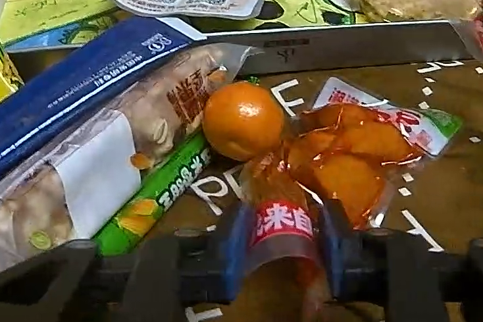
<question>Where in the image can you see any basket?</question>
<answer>This photo doesn't show any basket.</answer>
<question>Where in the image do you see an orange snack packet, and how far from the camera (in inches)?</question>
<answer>(354, 146), 7.4 inches</answer>
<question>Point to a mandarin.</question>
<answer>(244, 120)</answer>
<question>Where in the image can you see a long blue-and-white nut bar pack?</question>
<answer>(43, 126)</answer>
